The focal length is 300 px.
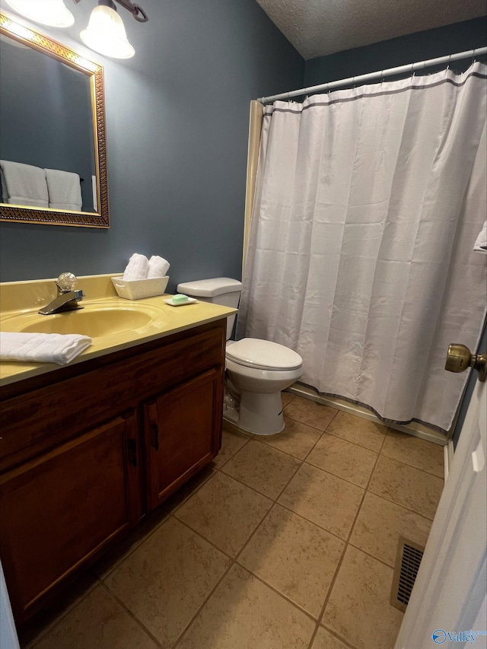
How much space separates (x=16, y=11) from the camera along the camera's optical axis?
0.91 metres

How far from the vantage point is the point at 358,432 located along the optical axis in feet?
6.02

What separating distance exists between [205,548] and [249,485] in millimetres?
343

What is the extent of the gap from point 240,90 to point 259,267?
1.01m

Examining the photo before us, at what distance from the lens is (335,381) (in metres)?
2.01

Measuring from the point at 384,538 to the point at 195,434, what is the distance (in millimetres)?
851

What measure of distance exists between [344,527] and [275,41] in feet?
8.78

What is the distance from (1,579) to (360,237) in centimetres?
188

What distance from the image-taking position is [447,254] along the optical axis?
1517 mm

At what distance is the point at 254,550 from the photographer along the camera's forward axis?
44.6 inches

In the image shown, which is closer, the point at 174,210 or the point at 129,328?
the point at 129,328

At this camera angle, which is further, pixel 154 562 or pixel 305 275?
pixel 305 275

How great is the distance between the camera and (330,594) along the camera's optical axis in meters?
1.01

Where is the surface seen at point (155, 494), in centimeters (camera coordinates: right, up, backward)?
(-32, -62, -111)

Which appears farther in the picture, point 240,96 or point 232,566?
point 240,96

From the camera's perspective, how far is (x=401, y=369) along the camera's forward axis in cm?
171

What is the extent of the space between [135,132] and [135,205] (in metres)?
0.29

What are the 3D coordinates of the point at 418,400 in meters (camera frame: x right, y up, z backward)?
(1.02, -0.44, -1.78)

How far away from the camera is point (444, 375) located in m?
1.68

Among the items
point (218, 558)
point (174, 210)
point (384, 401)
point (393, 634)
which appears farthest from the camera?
point (384, 401)

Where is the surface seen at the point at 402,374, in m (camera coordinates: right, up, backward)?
(0.89, -0.28, -1.71)

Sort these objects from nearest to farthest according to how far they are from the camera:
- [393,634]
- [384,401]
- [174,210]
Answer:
[393,634]
[174,210]
[384,401]

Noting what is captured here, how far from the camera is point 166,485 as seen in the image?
1153mm
